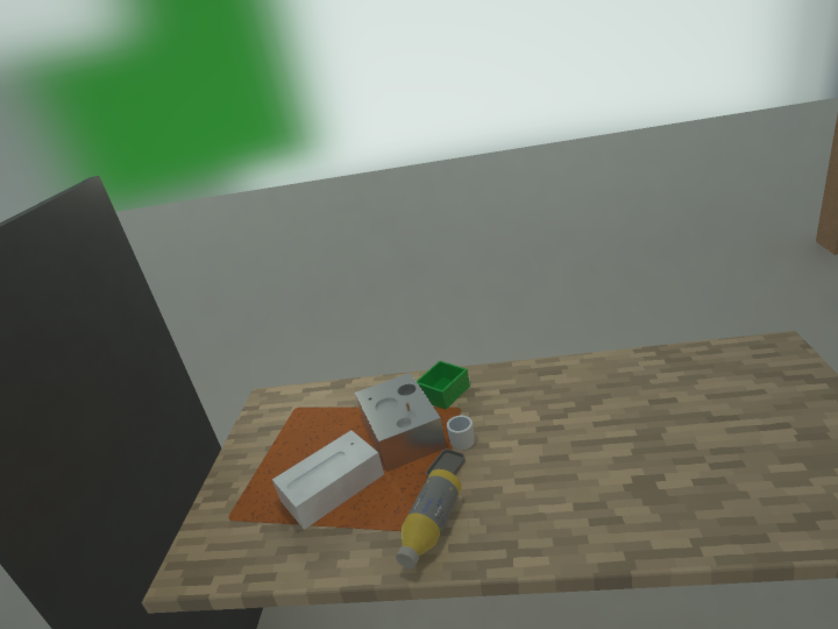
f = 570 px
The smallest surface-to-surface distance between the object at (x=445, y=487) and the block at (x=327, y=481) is 99 mm.
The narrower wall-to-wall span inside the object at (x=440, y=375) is 63 mm.
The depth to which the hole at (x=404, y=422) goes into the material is 7 mm.
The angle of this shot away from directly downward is 61°.
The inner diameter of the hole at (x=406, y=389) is 36 mm.
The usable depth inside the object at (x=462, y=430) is 37 mm.
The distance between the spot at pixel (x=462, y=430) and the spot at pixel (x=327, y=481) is 243 mm.
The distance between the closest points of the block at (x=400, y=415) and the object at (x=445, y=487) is 81 mm.
